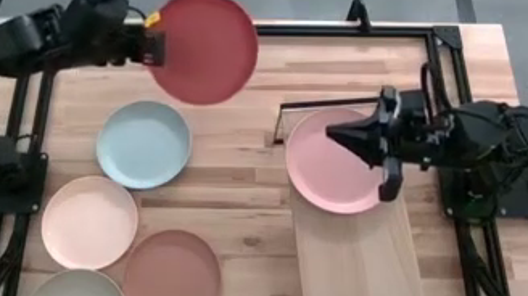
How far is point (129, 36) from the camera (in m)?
0.83
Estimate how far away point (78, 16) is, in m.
0.70
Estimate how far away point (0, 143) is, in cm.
90.8
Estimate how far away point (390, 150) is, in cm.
69.9
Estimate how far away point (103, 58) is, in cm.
79.2
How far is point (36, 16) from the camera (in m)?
0.72
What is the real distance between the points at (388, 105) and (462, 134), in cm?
13.9
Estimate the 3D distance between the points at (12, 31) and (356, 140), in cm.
49.3
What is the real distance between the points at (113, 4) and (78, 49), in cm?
8.5
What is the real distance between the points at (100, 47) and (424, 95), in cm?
46.8
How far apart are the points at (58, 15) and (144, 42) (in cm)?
13.5
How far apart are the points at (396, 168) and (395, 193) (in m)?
0.04
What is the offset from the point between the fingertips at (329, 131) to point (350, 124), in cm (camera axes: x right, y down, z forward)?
2.9, -0.9, -0.4
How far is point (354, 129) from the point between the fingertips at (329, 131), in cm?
3.6
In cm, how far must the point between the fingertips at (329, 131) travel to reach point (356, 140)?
4.0
